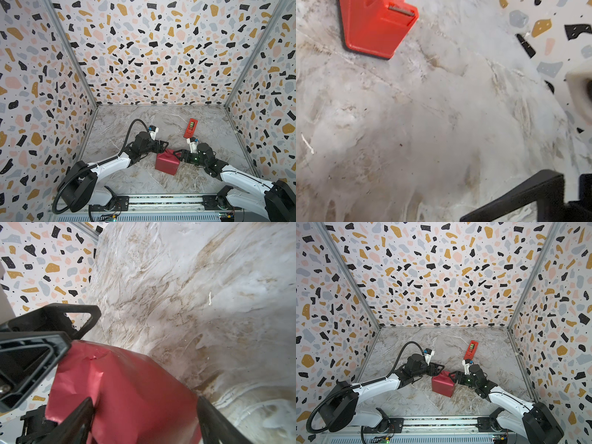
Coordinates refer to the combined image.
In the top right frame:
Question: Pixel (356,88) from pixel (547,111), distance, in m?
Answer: It's about 0.388 meters.

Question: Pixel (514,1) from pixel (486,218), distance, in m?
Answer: It's about 0.546 meters.

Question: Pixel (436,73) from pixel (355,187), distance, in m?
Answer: It's about 0.193 meters.

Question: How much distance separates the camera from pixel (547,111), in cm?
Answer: It's roughly 57.6 centimeters from the lens.

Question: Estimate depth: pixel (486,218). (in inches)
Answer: Roughly 8.4 inches from the viewpoint.

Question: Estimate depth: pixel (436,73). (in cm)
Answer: Depth: 39.2 centimeters.

